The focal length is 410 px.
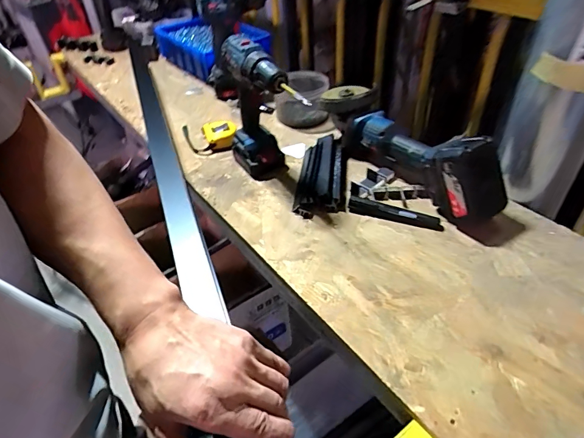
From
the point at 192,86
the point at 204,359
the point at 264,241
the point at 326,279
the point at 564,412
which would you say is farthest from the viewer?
the point at 192,86

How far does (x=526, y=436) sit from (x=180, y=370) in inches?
12.96

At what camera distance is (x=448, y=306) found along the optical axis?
50.1 centimetres

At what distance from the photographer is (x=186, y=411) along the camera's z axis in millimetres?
288

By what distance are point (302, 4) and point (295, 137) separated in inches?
27.09

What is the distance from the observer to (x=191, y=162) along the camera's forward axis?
2.550 ft

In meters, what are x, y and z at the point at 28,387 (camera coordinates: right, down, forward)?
(-0.158, 0.101, 0.244)

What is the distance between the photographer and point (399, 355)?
455 mm

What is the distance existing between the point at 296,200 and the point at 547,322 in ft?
1.232

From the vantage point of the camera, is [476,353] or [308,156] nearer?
[476,353]

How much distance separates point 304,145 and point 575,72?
437 millimetres

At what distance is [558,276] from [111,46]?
4.624 feet

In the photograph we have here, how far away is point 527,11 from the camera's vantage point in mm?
661

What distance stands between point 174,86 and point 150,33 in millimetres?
338

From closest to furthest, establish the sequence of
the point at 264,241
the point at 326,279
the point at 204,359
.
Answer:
the point at 204,359
the point at 326,279
the point at 264,241

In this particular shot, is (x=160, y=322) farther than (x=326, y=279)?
No

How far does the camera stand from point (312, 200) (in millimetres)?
637

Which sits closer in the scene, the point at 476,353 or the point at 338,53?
the point at 476,353

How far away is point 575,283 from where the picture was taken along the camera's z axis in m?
0.515

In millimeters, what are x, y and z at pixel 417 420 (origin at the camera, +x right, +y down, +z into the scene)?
(126, 202, 406)

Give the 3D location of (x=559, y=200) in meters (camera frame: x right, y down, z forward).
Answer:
(0.423, -0.029, 0.641)

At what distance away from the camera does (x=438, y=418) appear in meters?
0.401

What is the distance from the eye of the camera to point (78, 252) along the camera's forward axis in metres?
0.326
